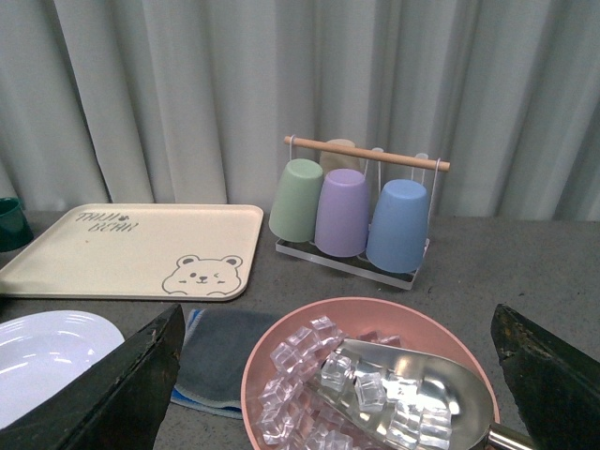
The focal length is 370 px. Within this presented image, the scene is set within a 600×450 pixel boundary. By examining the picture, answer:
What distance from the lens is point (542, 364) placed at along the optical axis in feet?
0.267

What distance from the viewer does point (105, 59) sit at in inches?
23.35

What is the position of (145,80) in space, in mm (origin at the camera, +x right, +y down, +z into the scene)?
(-265, -256, 634)

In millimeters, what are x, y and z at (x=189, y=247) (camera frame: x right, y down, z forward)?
(-189, 30, 638)

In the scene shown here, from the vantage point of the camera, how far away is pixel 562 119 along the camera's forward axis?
64.1 cm

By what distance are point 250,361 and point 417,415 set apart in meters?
0.141

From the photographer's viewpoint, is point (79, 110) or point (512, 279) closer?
point (512, 279)

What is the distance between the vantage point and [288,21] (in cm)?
56.5

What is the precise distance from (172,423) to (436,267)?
17.00 inches

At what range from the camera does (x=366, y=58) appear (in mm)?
596

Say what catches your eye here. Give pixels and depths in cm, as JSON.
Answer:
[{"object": "metal scoop", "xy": [375, 384], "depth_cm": 30.4}, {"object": "cup rack", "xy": [373, 154], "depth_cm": 54.0}, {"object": "plate", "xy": [47, 356], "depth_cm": 43.4}]

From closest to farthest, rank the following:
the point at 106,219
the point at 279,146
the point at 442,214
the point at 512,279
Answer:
the point at 512,279 → the point at 279,146 → the point at 106,219 → the point at 442,214

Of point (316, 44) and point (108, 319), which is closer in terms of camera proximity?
point (108, 319)

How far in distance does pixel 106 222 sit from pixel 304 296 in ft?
1.403

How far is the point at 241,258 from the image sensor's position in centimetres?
61.2

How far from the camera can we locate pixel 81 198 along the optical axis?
748 mm

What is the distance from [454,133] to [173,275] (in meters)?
0.565

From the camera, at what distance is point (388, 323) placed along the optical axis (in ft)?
1.253
